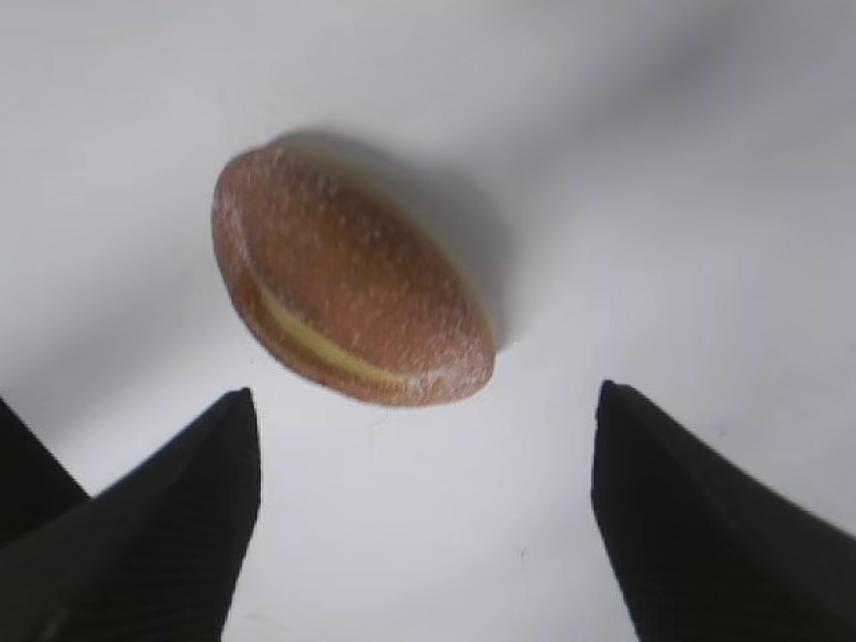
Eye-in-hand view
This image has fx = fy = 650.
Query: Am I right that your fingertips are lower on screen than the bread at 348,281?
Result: Yes.
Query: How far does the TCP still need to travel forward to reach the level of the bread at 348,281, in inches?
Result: 2.8 in in the pointing direction.
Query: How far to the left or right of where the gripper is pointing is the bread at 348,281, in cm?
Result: Something like 2.0 cm left.
